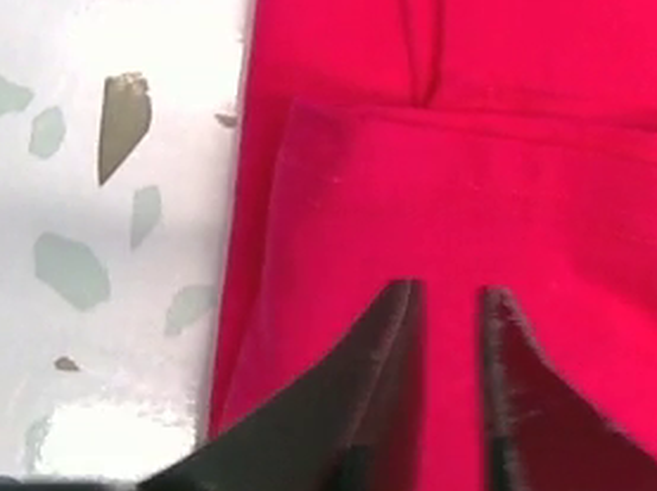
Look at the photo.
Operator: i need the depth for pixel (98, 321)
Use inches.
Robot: Its depth is about 9.0 in.
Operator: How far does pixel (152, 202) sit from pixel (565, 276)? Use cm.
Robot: They're about 11.1 cm apart.
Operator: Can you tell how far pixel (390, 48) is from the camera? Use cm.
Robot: Looks like 23.4 cm.
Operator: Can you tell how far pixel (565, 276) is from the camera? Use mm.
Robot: Estimated at 255 mm.
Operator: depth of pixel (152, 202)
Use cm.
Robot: It's roughly 22.8 cm from the lens.
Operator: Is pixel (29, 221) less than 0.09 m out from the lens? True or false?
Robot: False
